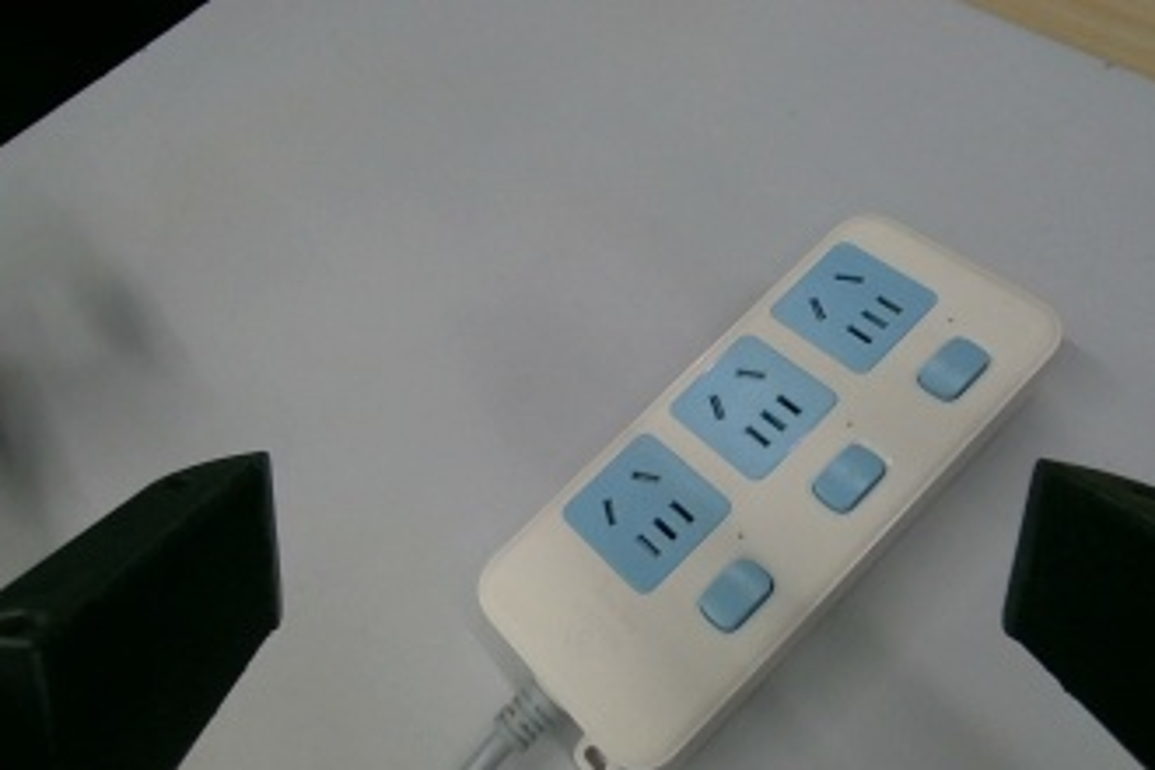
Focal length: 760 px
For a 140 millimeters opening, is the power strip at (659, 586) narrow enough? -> yep
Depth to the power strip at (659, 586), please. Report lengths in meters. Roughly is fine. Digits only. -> 0.20
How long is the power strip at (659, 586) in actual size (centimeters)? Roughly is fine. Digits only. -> 16
